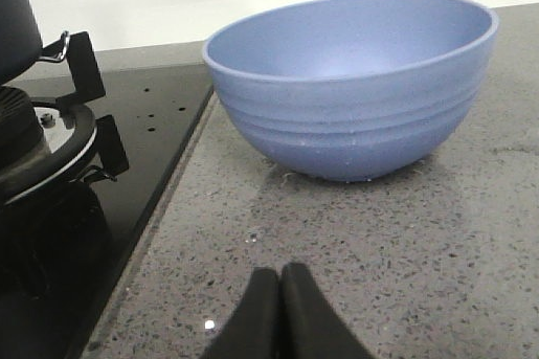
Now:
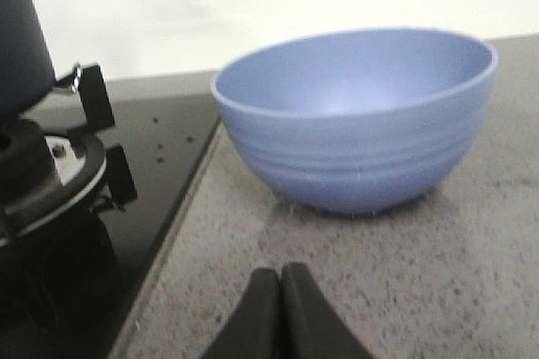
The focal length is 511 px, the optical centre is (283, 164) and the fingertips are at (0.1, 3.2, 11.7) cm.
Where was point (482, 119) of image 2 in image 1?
[480, 86]
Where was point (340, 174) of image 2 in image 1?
[335, 139]
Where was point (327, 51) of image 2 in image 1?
[323, 17]
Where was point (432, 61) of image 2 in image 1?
[431, 26]
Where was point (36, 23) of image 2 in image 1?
out of view
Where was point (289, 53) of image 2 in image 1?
[284, 19]
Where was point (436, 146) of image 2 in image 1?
[434, 110]
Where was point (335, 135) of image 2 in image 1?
[330, 100]
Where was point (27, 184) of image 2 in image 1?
[15, 153]
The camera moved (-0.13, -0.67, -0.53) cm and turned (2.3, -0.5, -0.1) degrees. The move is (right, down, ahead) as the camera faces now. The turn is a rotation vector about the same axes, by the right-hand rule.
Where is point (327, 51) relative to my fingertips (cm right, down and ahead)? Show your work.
In image 1: (323, 17)
Lens distortion: small
With the camera's turn undone = (323, 17) rotated by (-2.3, 0.5, 0.1) degrees = (327, 39)
Shift in y = 39 - 51 = -12 px
Pixels from centre = 39 - 164 = -125 px
Depth = (focal length * move down - pixels from centre * move ahead) / shift = (511 * (-0.67) - (-125) * (-0.53)) / (-12) = (-342.37 - 66.25) / (-12) = -408.62 / (-12) = 34.1 cm
Right of the camera = (x - centre x) * depth / focal length = (327 - 283) * 34.1 / 511 = 2.9 cm
Down from the camera = (y - centre y) * depth / focal length = (51 - 164) * 34.1 / 511 = -7.5 cm
From the fingertips = (right, down, depth) - fingertips = (2.9, -7.5, 34.1) - (0.1, 3.2, 11.7) = (2.8, -10.7, 22.4) cm
Between the fingers? no
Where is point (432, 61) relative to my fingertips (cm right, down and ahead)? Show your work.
In image 1: (431, 26)
Lens distortion: small, but the parallax is too slight for a reliable depth
Depth: about 31.8 cm
Right of the camera = (x - centre x) * depth / focal length = (432 - 283) * 31.8 / 511 = 9.3 cm
Down from the camera = (y - centre y) * depth / focal length = (61 - 164) * 31.8 / 511 = -6.4 cm
From the fingertips = (right, down, depth) - fingertips = (9.3, -6.4, 31.8) - (0.1, 3.2, 11.7) = (9.2, -9.6, 20.1) cm
Between the fingers? no
